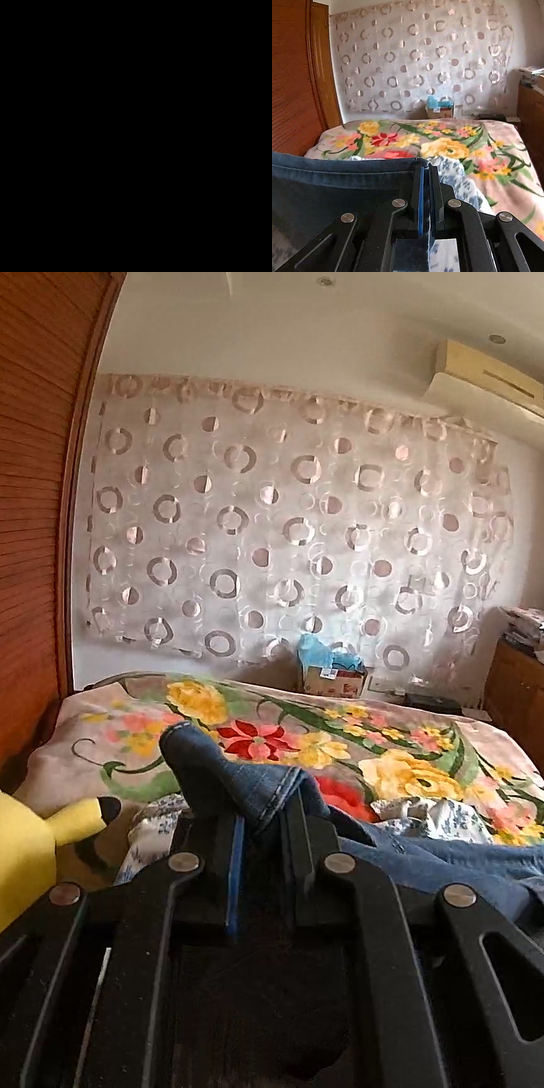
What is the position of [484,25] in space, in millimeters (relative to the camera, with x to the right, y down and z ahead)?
(837, -1253, 1409)

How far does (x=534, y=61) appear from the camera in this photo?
1.409 meters

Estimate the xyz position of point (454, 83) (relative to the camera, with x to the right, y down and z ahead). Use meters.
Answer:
(0.544, -0.618, 1.820)

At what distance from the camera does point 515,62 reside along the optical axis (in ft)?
4.884

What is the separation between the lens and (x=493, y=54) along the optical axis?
1.524 m

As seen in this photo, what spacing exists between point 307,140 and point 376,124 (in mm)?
589

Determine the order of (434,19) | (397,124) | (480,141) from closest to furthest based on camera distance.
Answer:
(480,141) < (397,124) < (434,19)

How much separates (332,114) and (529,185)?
2.295 meters

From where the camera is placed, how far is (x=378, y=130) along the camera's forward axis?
3.968 ft

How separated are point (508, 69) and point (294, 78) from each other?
6.947 ft

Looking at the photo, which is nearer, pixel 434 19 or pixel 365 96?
pixel 434 19

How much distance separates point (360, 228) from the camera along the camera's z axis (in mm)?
66

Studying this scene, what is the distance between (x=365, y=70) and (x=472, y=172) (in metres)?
1.824

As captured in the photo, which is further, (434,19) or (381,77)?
(381,77)

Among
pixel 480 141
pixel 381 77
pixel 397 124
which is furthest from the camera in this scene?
pixel 381 77

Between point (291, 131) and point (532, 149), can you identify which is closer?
point (291, 131)

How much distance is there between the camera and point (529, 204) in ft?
1.557

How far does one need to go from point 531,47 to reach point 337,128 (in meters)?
2.249

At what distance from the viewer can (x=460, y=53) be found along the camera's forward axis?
1644 mm

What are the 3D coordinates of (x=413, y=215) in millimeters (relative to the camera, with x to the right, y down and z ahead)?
(2, 38, 73)

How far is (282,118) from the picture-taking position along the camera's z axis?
89.3 centimetres

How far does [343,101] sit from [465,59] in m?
1.713

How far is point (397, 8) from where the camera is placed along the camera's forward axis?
1554mm
